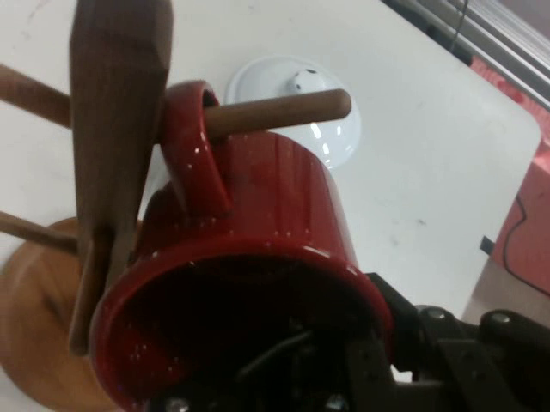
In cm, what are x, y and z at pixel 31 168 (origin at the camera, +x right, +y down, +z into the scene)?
(-20.2, -3.1, 43.4)

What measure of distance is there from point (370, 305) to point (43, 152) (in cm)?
38.2

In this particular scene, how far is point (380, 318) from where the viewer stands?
5.65 inches

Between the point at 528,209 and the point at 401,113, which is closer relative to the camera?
the point at 401,113

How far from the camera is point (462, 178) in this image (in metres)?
0.585

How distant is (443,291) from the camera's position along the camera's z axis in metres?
0.511

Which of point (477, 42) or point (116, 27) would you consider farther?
point (477, 42)

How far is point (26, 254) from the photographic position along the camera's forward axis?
0.389 m

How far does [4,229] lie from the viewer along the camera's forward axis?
9.95 inches

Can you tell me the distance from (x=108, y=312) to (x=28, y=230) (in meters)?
0.144

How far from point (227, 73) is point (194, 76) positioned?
3.6 cm

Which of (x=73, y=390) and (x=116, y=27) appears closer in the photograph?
(x=116, y=27)

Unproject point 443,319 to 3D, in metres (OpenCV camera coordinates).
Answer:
(0.045, 0.030, 0.139)

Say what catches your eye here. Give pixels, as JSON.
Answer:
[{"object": "red mug", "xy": [259, 258]}]

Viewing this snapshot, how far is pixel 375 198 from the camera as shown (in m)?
0.535

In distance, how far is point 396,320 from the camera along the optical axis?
5.87 inches

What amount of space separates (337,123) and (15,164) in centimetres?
26.4

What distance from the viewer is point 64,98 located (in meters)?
0.159
